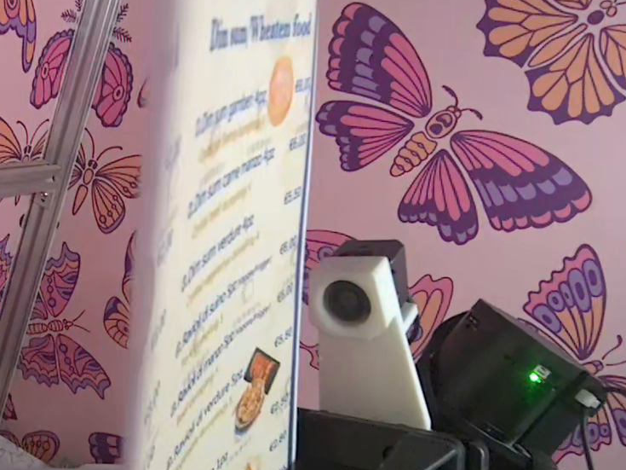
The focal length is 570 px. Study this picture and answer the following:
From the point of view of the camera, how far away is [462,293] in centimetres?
75.2

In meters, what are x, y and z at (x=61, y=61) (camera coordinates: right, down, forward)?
(-0.315, -0.210, 0.691)

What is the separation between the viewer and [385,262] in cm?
27.8

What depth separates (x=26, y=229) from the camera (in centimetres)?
73.4

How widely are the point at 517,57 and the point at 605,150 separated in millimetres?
124

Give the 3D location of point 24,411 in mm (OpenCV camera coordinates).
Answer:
(-446, 262, 808)

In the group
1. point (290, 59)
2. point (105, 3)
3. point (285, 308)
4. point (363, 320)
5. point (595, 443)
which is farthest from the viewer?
point (595, 443)

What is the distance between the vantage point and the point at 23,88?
62.4cm

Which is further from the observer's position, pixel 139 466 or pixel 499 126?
pixel 499 126

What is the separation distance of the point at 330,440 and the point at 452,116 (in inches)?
19.97

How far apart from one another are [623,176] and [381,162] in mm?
227

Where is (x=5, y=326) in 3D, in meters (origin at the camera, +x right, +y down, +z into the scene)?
(-0.446, 0.125, 0.756)

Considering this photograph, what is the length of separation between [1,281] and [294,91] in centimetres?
73.0

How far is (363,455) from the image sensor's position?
28.4cm

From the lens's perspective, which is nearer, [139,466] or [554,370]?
[139,466]

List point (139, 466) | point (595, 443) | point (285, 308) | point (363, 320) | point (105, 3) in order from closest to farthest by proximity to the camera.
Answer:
point (139, 466)
point (285, 308)
point (363, 320)
point (105, 3)
point (595, 443)

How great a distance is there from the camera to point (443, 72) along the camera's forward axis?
2.379 ft

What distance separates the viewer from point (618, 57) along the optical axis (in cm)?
71.6

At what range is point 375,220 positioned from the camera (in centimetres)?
74.9

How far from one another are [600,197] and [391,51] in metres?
0.257

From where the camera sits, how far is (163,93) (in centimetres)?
7.9

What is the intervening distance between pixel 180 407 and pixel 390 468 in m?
0.172

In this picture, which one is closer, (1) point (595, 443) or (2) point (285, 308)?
(2) point (285, 308)
